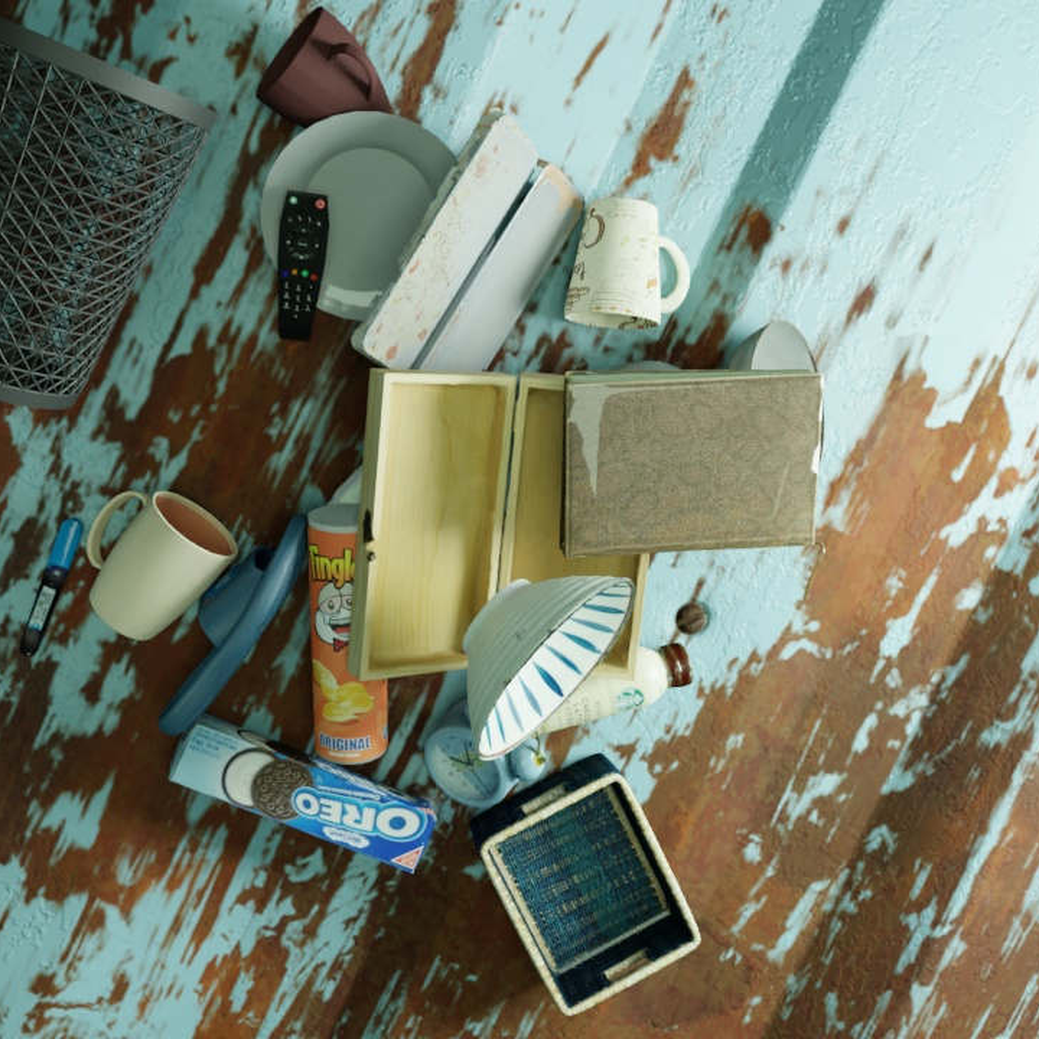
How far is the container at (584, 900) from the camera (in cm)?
118.8
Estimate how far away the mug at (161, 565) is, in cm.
108.0
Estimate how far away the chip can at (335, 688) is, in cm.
110.4
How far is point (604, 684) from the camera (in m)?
1.145
